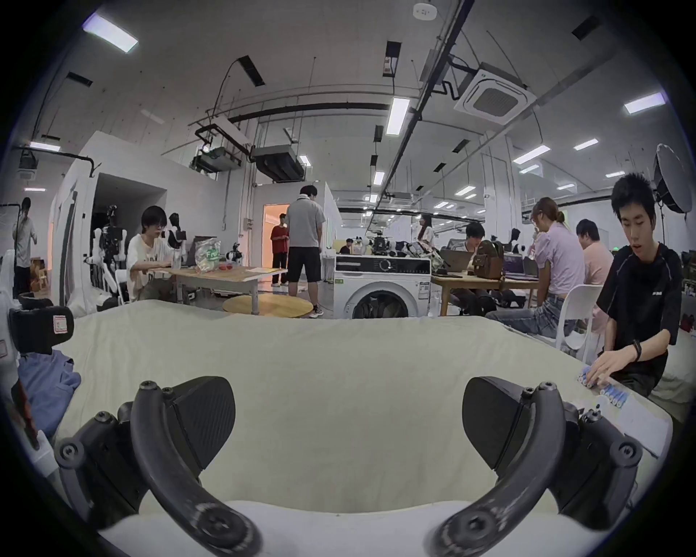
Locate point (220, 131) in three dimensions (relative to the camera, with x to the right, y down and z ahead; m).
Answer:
(-2.767, -3.194, 3.157)

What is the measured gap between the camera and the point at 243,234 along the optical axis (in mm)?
5518

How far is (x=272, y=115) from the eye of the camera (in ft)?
15.13

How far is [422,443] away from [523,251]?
418.9 cm

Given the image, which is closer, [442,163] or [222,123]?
[222,123]

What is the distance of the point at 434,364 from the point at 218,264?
48.52 inches

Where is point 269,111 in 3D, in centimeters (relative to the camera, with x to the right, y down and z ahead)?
(-152.8, -327.5, 297.2)

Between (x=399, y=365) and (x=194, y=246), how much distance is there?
151.4 centimetres

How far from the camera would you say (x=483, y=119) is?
12.772 ft

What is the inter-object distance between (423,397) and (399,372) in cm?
10.8

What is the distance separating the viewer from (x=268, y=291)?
435.6 cm

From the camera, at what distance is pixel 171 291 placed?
124.0 cm

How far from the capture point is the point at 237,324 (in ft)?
2.42

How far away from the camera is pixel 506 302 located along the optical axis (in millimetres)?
3050

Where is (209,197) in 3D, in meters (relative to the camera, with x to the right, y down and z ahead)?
(-3.884, -2.272, 4.649)

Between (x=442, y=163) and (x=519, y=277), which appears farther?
(x=442, y=163)

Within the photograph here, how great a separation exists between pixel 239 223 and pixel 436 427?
20.588 feet

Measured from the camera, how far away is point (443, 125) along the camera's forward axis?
4841mm

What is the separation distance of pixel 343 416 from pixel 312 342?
344 mm

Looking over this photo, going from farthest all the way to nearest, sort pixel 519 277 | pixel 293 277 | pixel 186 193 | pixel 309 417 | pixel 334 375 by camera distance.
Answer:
pixel 186 193
pixel 293 277
pixel 519 277
pixel 334 375
pixel 309 417

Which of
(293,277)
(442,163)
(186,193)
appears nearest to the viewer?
(293,277)

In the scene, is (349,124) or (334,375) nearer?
(334,375)

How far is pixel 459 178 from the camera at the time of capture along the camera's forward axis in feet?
22.22
